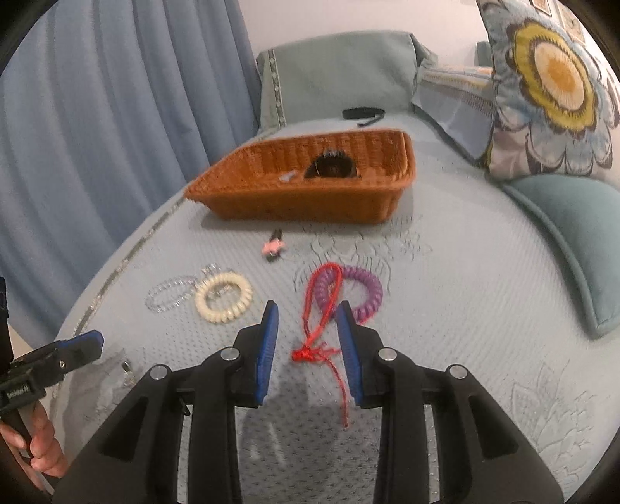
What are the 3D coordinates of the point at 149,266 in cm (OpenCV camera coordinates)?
(-23.3, 2.1, 29.4)

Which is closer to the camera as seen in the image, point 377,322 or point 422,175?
point 377,322

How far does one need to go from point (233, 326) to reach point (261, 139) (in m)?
0.85

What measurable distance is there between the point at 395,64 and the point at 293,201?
105.4cm

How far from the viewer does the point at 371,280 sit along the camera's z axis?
0.19 meters

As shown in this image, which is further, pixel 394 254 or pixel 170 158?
pixel 170 158

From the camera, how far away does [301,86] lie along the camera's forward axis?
0.95 m

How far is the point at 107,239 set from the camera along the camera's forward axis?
0.46 metres

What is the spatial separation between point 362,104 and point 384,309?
3.472ft

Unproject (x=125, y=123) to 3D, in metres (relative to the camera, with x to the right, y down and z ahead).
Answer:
(-0.551, -0.384, 0.479)

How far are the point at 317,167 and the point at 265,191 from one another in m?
0.09

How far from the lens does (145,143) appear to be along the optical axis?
1.827 ft

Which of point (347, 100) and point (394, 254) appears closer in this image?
point (394, 254)

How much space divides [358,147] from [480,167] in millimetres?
261

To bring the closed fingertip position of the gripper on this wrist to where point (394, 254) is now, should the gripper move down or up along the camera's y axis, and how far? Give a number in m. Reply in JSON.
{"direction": "up", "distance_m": 0.034}

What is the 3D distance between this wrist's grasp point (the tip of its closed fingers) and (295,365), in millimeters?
49

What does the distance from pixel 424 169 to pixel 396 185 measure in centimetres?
22.2

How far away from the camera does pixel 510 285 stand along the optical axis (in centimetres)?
15.9

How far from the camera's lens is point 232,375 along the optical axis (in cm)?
7.0

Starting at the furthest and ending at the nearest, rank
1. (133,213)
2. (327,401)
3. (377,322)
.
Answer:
(133,213), (377,322), (327,401)

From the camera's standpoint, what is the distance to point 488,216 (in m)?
0.24

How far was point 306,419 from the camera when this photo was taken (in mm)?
121

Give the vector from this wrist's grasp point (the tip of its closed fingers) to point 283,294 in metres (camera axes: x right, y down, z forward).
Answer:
(-0.023, 0.001, 0.075)

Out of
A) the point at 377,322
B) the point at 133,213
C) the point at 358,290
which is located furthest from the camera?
the point at 133,213

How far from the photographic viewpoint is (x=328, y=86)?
925 millimetres

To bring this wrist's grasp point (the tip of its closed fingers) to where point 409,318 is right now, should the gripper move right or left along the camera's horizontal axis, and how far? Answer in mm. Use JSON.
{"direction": "right", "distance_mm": 74}

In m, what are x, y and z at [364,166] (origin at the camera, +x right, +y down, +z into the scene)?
(0.087, -0.133, 0.349)
